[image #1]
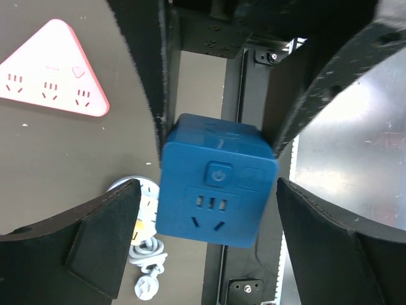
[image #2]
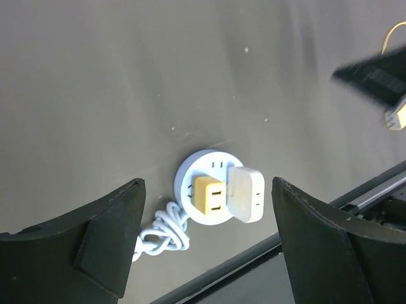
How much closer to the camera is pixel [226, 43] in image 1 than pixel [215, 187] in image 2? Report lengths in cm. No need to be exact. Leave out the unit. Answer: 14
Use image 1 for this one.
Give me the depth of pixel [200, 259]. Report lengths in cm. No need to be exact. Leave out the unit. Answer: 45
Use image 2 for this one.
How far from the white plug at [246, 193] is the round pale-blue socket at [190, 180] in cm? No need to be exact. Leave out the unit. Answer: 7
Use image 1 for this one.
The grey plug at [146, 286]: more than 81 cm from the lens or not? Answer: nope
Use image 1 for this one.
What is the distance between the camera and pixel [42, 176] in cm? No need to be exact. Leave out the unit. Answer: 37
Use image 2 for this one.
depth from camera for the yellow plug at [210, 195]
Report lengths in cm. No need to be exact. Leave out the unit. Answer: 28
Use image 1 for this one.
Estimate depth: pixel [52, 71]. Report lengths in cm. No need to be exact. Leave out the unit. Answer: 33
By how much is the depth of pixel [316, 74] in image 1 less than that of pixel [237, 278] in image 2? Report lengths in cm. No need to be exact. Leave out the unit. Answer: 30
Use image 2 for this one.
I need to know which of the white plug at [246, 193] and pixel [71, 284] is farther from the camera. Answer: white plug at [246, 193]
